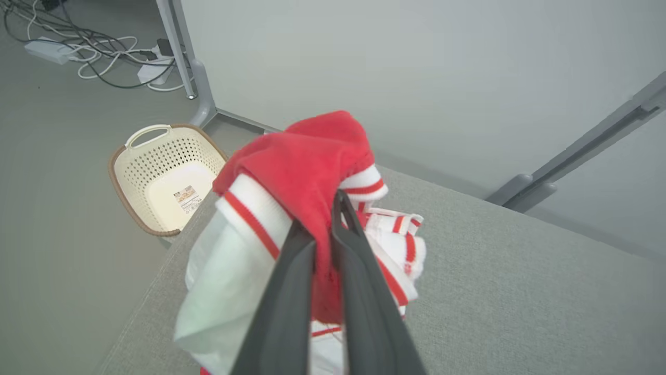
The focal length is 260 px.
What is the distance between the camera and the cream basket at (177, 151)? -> It's 746 millimeters away.
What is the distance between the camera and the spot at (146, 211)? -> It's 632 millimeters away.
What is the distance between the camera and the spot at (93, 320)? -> It's 599 millimeters away.
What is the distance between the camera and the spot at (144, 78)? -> It's 1012 millimeters away.
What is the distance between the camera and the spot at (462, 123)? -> It's 610 millimeters away.
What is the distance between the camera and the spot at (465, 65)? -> It's 511 millimeters away.
